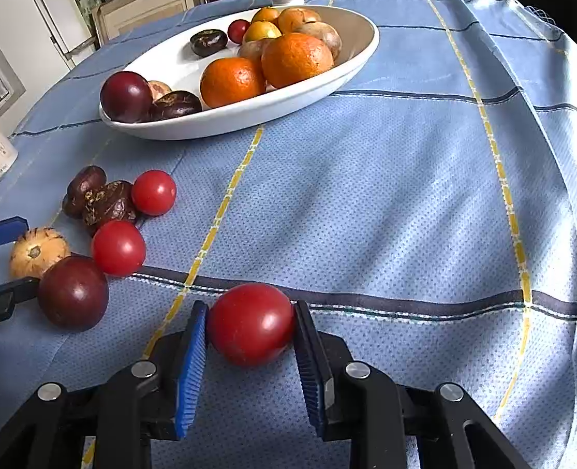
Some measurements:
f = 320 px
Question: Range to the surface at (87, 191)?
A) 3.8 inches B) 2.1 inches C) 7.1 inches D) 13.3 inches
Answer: C

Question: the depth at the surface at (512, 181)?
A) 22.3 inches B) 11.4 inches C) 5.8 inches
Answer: C

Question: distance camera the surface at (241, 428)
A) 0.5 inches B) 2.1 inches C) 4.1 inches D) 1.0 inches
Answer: C

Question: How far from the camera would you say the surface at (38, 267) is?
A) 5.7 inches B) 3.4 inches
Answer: A

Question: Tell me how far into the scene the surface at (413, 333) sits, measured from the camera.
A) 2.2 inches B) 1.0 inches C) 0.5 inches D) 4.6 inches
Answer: D

